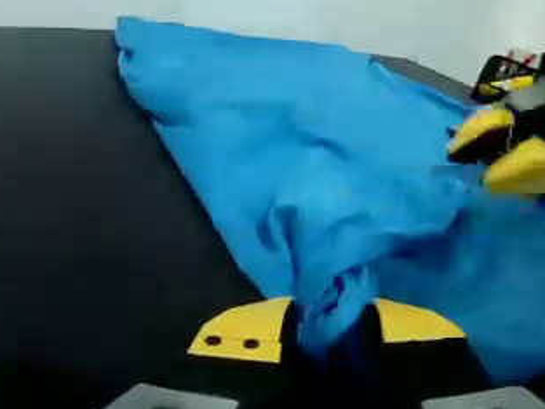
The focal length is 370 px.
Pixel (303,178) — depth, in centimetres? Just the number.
20.6
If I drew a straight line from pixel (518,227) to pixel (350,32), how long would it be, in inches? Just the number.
26.1
